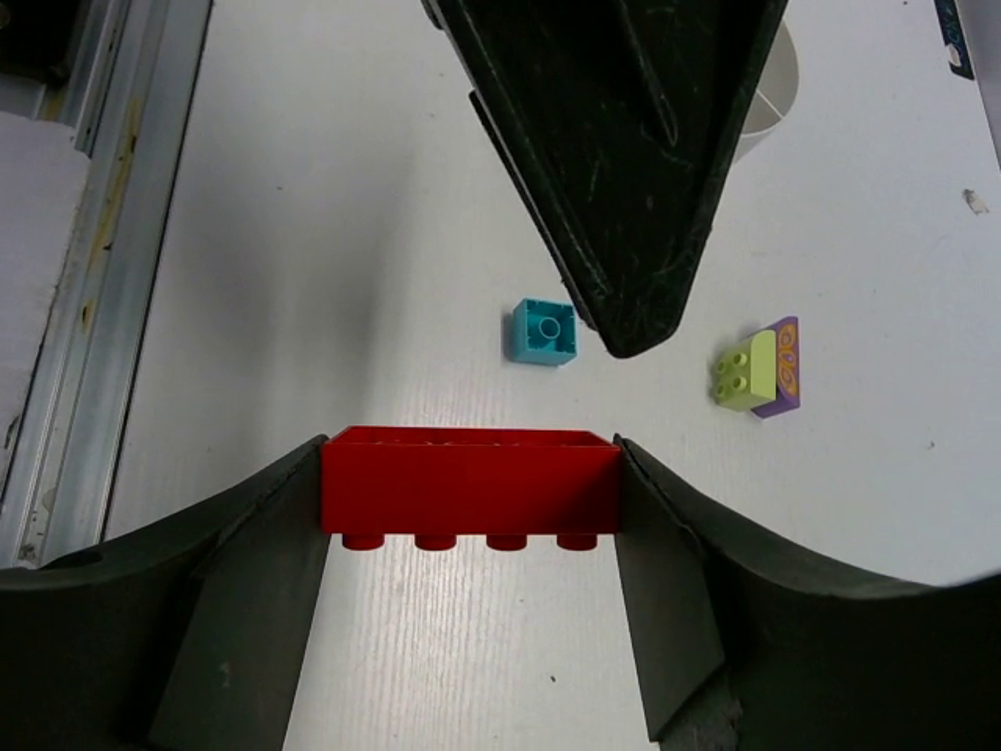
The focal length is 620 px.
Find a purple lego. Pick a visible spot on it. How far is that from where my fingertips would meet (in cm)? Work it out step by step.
Where the fingertips would meet: pixel (474, 453), depth ≈ 14.9 cm
Purple lego: pixel (787, 329), depth ≈ 39.8 cm
Ahead = object depth − fingertip depth = 39.8 − 14.9 = 24.9 cm
Right of the fingertips ≈ 19.3 cm
Down from the fingertips ≈ -5.3 cm
Total distance = √(ahead² + right² + down²) = √(24.9² + 19.3² + (-5.3)²) = 31.9 cm
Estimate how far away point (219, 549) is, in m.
0.085
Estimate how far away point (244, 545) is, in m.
0.092
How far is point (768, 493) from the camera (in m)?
0.395
